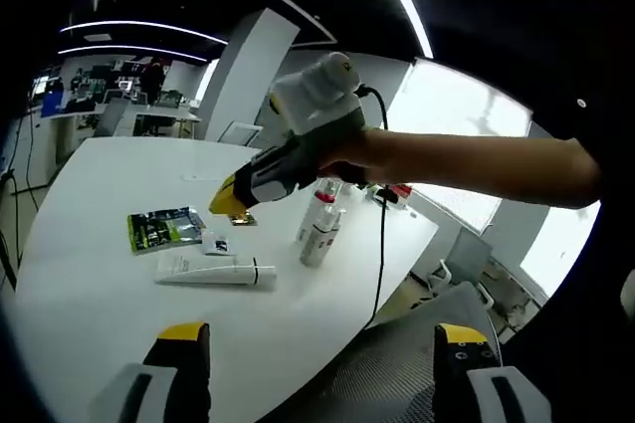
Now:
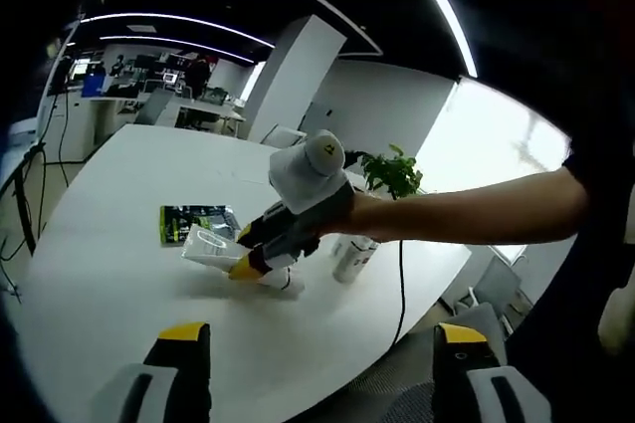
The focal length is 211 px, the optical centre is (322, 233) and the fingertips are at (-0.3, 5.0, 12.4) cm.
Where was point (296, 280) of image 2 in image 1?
[264, 272]
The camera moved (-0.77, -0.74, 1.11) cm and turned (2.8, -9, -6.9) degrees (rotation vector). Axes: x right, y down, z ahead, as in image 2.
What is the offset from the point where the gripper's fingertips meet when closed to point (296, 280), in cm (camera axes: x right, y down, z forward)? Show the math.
Match in image 1: (264, 272)
Lens distortion: small
Corrected for the turn = (264, 272) rotated by (-2.8, 9, 6.9) degrees = (293, 276)
Shift in y = 276 - 280 = -4 px, too small to triangulate
Depth ≈ 32.0 cm
Right of the camera ≈ -4.1 cm
Down from the camera ≈ 7.2 cm
From the fingertips = (right, down, depth) - fingertips = (-4.1, 7.2, 32.0) - (-0.3, 5.0, 12.4) = (-3.8, 2.2, 19.6) cm
Would closing now pinch that exact spot? no
